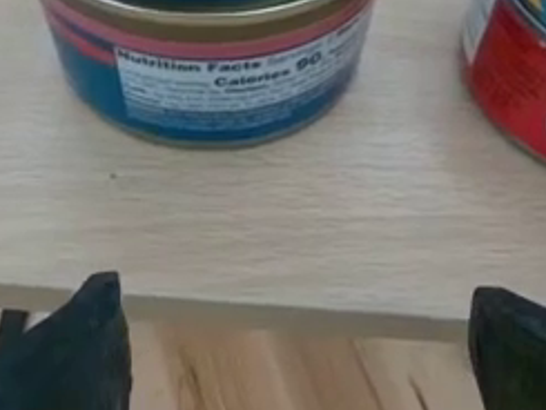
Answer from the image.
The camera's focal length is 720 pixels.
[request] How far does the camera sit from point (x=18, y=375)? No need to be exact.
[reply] 7 cm.
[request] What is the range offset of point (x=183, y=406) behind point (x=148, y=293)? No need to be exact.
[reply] That's about 14 cm.
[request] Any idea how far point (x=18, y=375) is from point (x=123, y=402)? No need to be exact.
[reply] 3 cm or so.
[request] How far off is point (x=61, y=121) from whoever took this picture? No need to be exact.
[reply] Close to 17 cm.
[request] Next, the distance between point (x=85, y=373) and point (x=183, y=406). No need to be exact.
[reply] Roughly 21 cm in a straight line.
